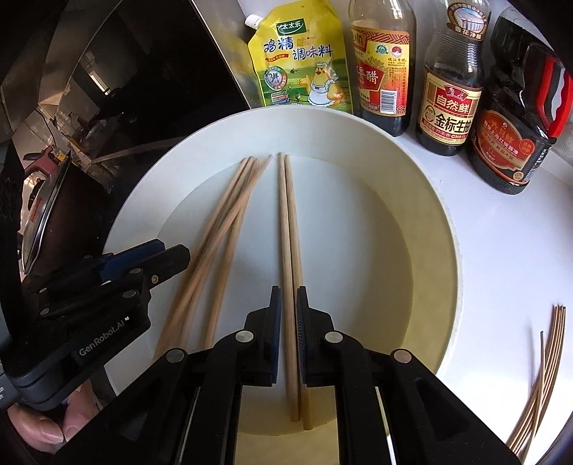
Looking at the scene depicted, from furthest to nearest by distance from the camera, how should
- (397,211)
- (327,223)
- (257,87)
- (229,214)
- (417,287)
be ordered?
(257,87) → (229,214) → (327,223) → (397,211) → (417,287)

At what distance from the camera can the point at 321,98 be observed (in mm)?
231

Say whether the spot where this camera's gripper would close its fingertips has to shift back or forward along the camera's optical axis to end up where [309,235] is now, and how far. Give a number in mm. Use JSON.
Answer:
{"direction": "forward", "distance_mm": 44}

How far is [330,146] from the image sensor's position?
17.6 centimetres

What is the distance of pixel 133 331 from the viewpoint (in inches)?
2.67

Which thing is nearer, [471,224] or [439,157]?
[471,224]

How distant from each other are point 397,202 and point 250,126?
0.150 m

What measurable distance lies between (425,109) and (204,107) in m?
0.282

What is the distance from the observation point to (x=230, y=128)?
19.3cm

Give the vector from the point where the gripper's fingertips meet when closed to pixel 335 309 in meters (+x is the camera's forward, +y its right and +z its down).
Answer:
(0.018, 0.033, 0.011)

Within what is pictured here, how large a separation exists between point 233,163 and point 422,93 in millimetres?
225

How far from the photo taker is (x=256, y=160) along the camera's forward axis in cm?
21.8

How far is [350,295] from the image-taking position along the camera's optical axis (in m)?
0.148

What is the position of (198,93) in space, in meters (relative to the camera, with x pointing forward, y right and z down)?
(0.230, -0.121, -0.203)

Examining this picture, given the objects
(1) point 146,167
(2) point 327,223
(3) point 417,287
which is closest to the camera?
(3) point 417,287

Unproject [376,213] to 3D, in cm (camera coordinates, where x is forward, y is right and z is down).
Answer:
(16.5, 7.1, -2.4)

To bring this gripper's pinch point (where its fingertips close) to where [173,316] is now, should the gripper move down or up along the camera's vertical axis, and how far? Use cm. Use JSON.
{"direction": "down", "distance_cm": 3.0}

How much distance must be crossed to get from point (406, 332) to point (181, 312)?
0.181 meters

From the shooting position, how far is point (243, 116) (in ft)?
0.594

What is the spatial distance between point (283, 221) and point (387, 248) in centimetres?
8.6

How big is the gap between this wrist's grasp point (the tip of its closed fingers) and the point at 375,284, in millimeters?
64

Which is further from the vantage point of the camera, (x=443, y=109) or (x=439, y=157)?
(x=439, y=157)

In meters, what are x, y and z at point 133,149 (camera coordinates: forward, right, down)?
(0.415, -0.388, -0.236)

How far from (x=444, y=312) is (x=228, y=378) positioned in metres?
0.100

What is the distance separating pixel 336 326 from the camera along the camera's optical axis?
0.143 meters

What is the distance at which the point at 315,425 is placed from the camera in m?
0.114
